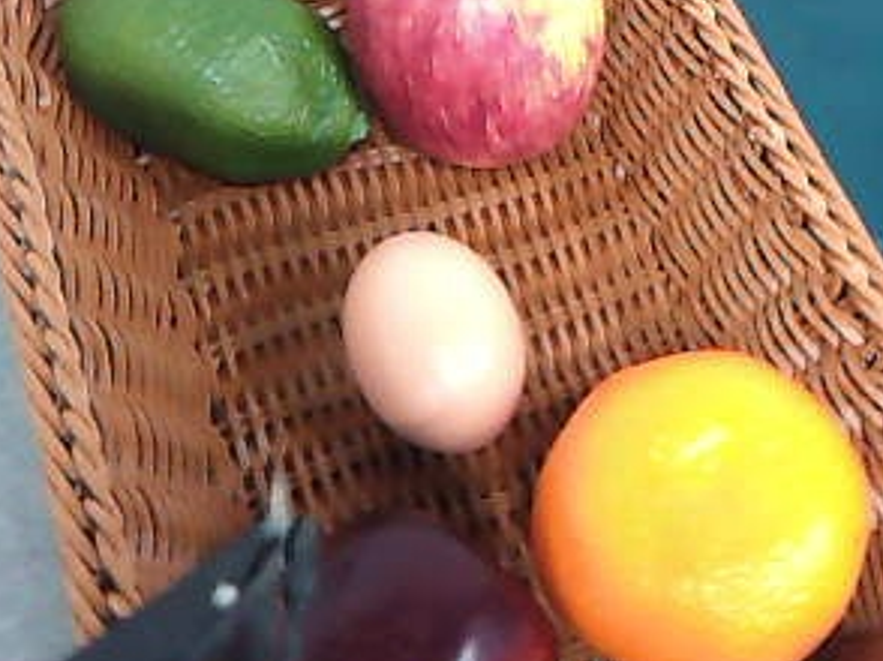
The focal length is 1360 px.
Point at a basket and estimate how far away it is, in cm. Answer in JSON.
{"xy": [692, 223], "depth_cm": 38.5}
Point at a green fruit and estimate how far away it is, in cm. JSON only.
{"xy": [202, 61], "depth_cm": 35.5}
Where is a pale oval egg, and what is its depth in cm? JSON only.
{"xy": [430, 322], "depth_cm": 33.2}
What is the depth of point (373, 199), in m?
0.396
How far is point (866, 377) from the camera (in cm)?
33.4
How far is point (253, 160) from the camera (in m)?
0.371
